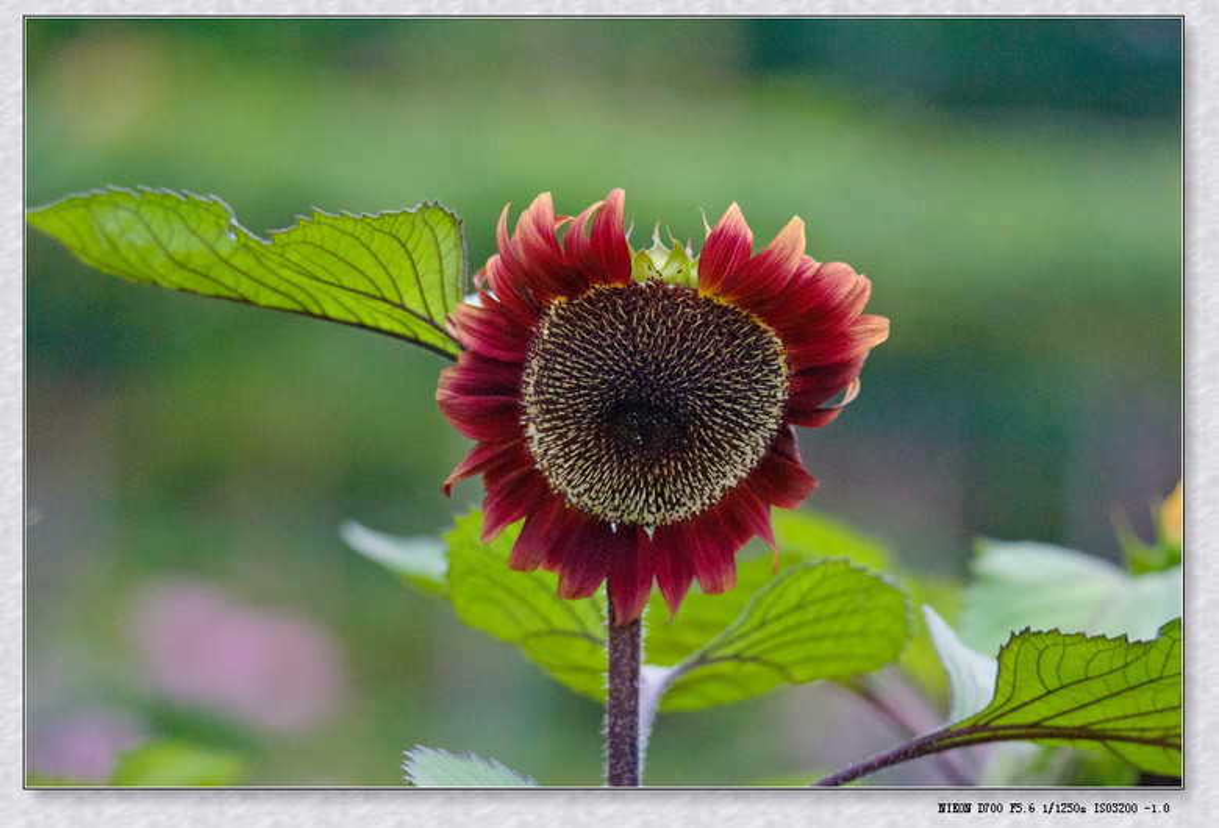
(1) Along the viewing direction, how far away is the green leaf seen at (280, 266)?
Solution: 60 centimeters
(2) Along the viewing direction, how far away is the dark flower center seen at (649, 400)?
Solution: 60 centimeters
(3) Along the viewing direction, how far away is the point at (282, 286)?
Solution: 61 centimeters
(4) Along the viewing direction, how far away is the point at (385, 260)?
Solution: 60 centimeters
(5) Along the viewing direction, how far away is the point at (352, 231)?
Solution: 59 centimeters
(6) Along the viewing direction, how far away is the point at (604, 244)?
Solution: 58 centimeters
